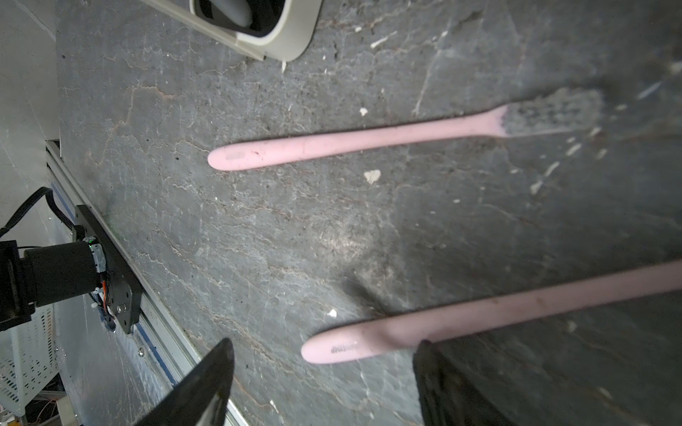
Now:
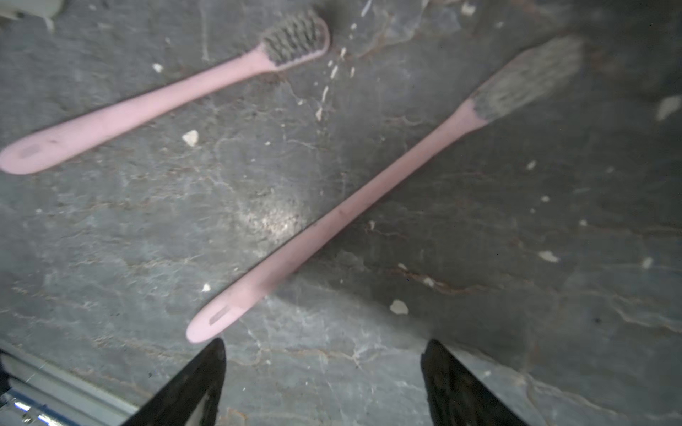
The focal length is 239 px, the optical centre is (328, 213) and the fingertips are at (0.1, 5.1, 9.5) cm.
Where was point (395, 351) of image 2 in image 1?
out of view
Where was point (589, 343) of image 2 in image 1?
out of view
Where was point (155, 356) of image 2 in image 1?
[257, 353]
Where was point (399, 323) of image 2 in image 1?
out of view
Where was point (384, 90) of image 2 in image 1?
[647, 182]
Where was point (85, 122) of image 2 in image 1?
[288, 144]
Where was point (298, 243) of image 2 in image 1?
[465, 312]
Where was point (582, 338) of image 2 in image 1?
out of view
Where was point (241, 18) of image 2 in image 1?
[469, 82]
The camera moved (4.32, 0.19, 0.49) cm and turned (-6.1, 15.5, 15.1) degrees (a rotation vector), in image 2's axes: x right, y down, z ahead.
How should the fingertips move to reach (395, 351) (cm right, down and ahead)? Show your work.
Same point in image 1: out of view, so can't triangulate
Estimated depth ≈ 11.0 cm
Right of the camera ≈ 3.1 cm
Down from the camera ≈ 5.9 cm
From the fingertips = (right, down, depth) - fingertips = (3.1, 5.9, 11.0) - (0.1, 5.1, 9.5) = (3.0, 0.8, 1.5) cm
Between the fingers? maybe
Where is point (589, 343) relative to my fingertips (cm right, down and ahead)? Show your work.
Same point in image 1: out of view, so can't triangulate
Estimated depth ≈ 8.8 cm
Right of the camera ≈ 9.6 cm
Down from the camera ≈ 4.5 cm
From the fingertips = (right, down, depth) - fingertips = (9.6, 4.5, 8.8) - (0.1, 5.1, 9.5) = (9.5, -0.6, -0.7) cm
Between the fingers? no
